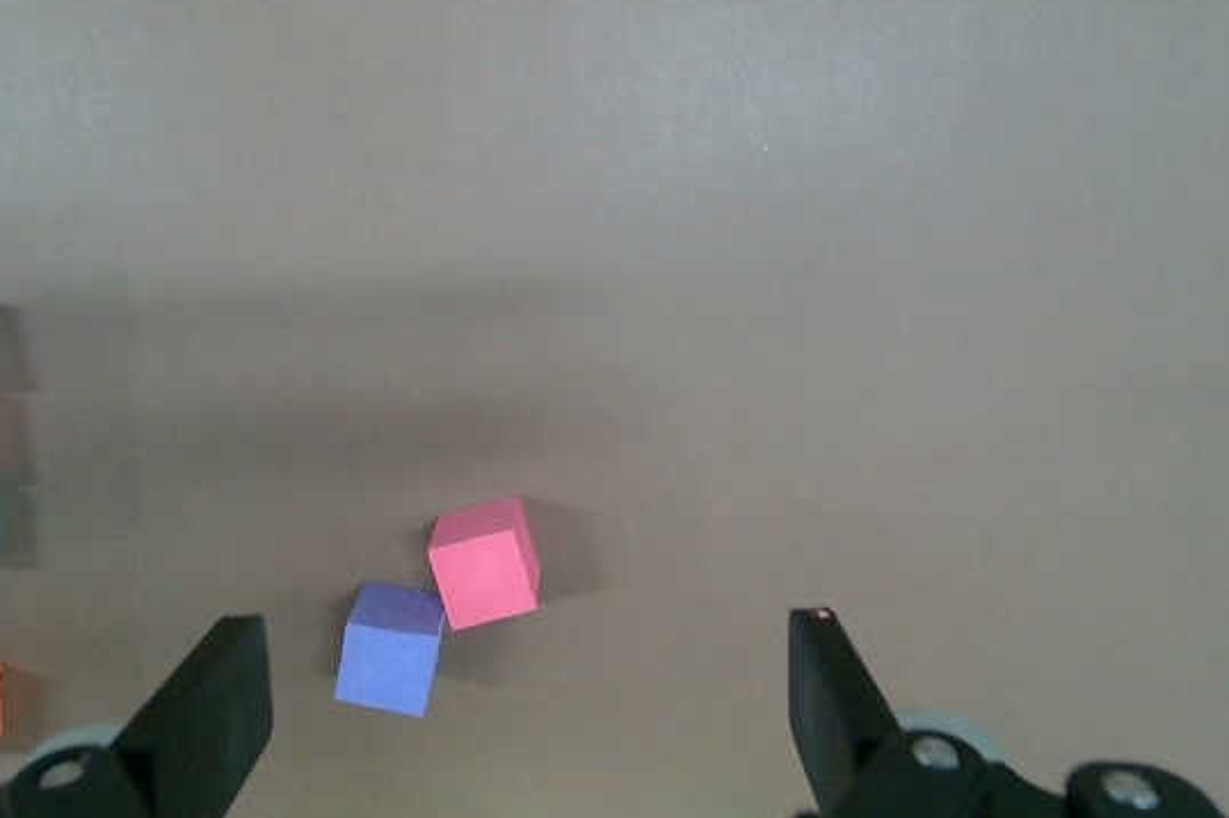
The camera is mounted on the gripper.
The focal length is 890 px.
A grasp on the red cube requires a jaw opening of about 0.067 metres.
The image puts the red cube at a depth of 0.579 metres.
